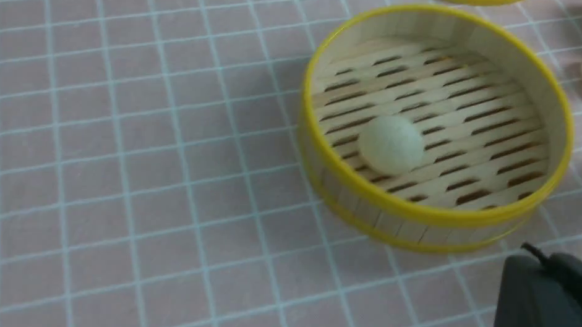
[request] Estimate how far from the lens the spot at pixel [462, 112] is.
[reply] That's 0.475 m.
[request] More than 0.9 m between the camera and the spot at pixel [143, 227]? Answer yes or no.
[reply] No.
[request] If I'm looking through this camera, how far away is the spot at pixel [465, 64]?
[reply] About 0.499 m.
